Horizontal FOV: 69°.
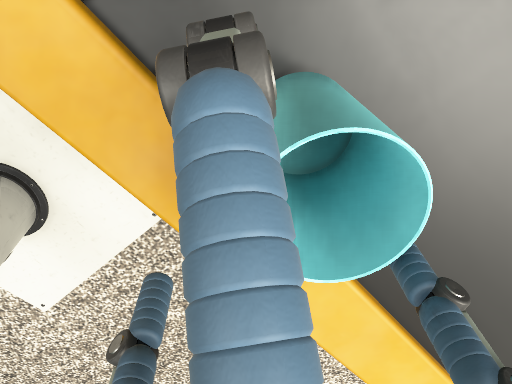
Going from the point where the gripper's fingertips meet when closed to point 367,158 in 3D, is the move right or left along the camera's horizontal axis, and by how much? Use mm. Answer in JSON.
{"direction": "right", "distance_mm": 52}

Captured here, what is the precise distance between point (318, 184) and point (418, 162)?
8.4 centimetres

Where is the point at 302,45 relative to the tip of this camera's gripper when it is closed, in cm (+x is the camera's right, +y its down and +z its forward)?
(2.0, -8.0, 1.2)

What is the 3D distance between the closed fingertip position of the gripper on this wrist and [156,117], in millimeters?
73

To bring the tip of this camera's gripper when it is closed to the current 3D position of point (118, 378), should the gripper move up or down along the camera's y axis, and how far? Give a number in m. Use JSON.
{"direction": "down", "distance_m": 0.067}

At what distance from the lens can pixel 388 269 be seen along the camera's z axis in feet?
0.889

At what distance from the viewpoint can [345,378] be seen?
70.84 inches

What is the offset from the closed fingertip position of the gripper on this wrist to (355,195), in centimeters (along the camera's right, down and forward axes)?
(4.5, -0.4, 0.6)

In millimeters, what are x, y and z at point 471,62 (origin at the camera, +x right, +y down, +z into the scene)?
(114, -68, 196)

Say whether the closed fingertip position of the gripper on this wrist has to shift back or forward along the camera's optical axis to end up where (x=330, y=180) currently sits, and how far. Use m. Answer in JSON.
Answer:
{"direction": "forward", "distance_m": 0.027}

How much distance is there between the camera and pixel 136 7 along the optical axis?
175 millimetres

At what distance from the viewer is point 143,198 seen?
21.8cm

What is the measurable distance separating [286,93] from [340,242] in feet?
0.230

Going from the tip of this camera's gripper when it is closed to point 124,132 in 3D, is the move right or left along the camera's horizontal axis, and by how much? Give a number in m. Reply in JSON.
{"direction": "left", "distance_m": 0.073}

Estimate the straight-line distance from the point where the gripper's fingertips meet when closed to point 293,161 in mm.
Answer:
46

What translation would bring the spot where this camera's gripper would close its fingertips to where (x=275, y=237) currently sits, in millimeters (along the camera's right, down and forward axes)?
(-1, 0, -130)

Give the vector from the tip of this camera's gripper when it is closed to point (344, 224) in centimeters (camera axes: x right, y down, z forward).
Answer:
(3.8, 0.9, -0.3)

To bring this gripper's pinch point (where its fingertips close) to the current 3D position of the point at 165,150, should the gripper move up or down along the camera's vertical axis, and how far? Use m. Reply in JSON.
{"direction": "up", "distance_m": 0.029}

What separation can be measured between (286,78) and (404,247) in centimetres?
9.9

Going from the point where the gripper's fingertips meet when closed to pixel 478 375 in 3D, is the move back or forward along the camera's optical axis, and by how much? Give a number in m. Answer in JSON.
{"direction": "back", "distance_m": 0.054}
